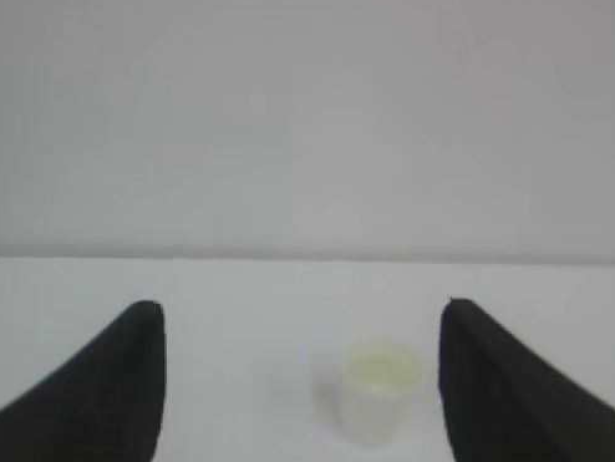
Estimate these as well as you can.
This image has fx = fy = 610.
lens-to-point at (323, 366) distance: 64.9 cm.
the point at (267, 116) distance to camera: 69.7 cm.
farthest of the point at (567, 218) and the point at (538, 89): The point at (567, 218).
